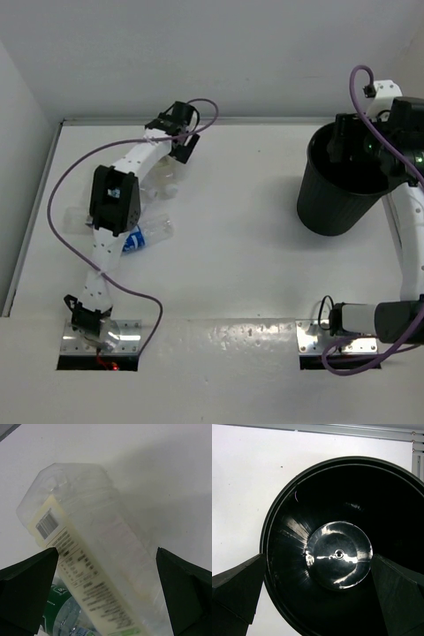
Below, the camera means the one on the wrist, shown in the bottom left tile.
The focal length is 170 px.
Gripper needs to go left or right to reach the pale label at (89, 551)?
left
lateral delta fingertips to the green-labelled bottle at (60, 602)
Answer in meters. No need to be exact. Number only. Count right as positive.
-0.07
